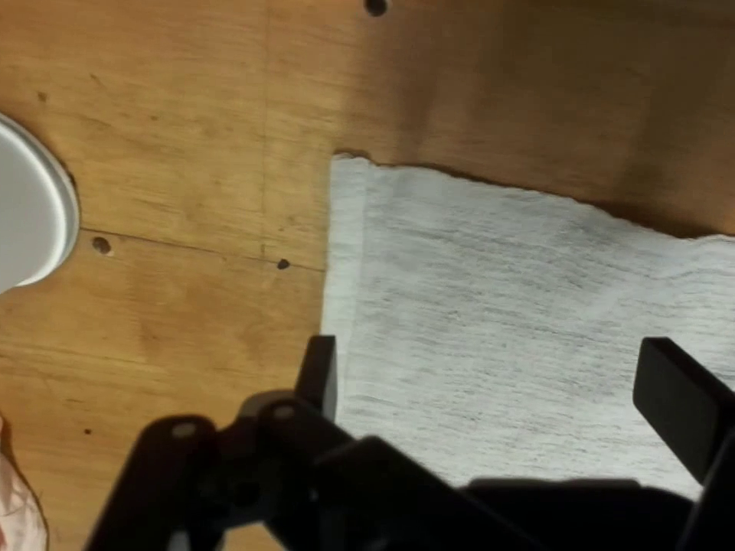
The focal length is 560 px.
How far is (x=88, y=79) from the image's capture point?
0.237 metres

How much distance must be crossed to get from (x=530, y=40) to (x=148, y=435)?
182 mm

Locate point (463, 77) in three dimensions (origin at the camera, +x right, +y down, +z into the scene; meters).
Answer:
(0.037, -0.076, 0.215)

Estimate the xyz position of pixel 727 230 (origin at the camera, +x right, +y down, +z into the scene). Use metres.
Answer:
(0.151, -0.019, 0.231)

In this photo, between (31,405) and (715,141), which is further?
(31,405)

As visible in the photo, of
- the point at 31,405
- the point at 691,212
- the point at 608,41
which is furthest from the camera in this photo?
the point at 31,405

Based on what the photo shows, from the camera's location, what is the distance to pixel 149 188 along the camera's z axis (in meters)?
0.259

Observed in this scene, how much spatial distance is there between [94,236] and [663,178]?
257mm

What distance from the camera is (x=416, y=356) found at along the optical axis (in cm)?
28.2

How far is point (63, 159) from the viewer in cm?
25.8

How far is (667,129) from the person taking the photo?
214 mm

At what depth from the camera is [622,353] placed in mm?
266

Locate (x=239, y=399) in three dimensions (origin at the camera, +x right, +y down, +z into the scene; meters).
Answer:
(-0.071, 0.069, 0.315)

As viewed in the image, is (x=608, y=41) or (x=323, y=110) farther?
(x=323, y=110)

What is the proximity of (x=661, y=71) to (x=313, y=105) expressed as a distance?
0.132m

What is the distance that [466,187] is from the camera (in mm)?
236

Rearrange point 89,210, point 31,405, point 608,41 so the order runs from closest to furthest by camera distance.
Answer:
point 608,41
point 89,210
point 31,405

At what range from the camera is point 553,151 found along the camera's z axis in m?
0.225

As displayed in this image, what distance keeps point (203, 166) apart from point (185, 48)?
48mm

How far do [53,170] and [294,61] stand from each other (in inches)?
4.83

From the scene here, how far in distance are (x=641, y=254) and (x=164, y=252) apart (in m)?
0.220

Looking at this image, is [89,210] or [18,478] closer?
[89,210]

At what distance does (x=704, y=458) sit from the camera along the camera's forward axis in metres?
0.126
